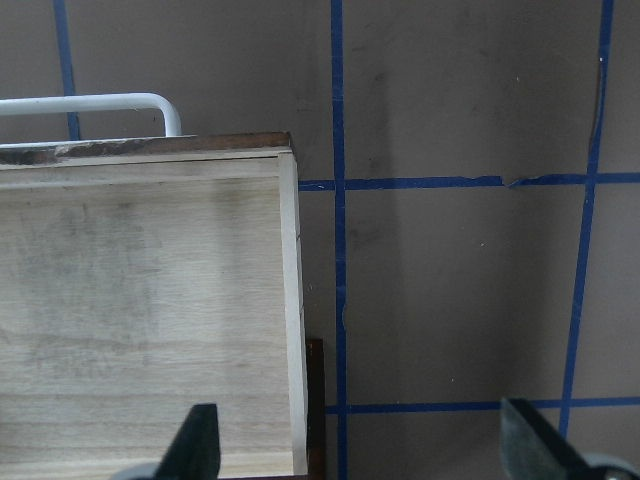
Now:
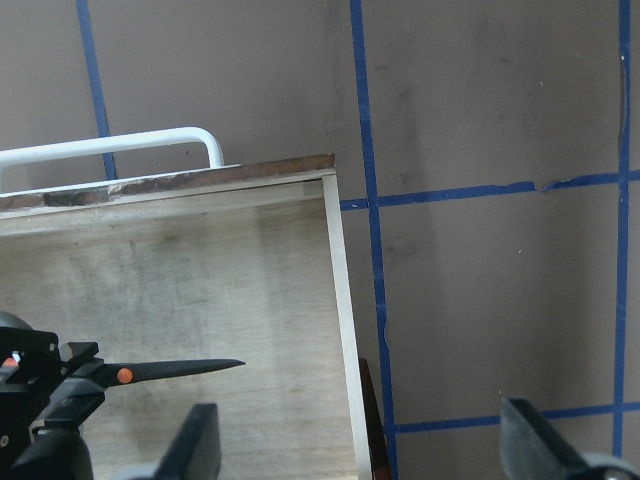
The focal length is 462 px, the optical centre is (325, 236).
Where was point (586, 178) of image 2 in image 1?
[553, 177]
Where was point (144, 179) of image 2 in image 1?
[93, 142]
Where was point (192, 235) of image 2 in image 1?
[147, 203]
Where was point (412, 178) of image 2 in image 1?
[381, 163]
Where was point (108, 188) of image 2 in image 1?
[56, 149]
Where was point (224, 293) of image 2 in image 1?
[176, 264]
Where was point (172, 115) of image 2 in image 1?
[141, 79]
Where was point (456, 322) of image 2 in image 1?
[414, 310]
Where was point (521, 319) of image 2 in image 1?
[478, 312]
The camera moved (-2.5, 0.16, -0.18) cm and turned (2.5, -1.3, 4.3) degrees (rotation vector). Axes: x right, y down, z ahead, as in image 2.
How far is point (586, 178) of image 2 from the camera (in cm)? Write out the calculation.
In image 1: (553, 177)
Lens distortion: small
With the camera's turn undone = (553, 177) rotated by (-2.5, 1.3, -4.3) degrees = (561, 179)
Shift in x = 561 − 586 = -25 px
Pixels from centre = 561 − 325 = 236 px
Depth = (focal length × move right − pixels from centre × move ahead) / shift = (462 × (-2.5) − 236 × (-0.18)) / (-25) = (-1155 − (-42.48)) / (-25) = -1112.52 / (-25) = 44.5 cm
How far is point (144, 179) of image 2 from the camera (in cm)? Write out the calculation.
In image 1: (93, 142)
Lens distortion: small
With the camera's turn undone = (93, 142) rotated by (-2.5, 1.3, -4.3) degrees = (102, 181)
Shift in x = 102 − 144 = -42 px
Pixels from centre = 102 − 325 = -223 px
Depth = (focal length × move right − pixels from centre × move ahead) / shift = (462 × (-2.5) − (-223) × (-0.18)) / (-42) = (-1155 − 40.14) / (-42) = -1195.14 / (-42) = 28.5 cm
